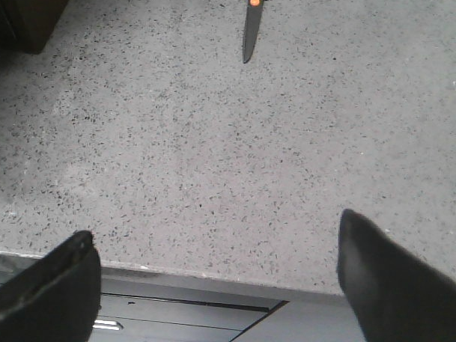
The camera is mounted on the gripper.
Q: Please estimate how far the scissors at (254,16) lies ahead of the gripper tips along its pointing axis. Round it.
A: It's 30cm.
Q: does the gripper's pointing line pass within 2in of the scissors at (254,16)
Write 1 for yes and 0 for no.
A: 0
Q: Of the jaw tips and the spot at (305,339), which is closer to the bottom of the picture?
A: The spot at (305,339) is closer to the bottom edge than the jaw tips.
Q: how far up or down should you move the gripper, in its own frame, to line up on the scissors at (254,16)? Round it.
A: Move the gripper 7cm up.
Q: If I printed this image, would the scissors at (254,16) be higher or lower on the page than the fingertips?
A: The scissors at (254,16) is higher in the image.
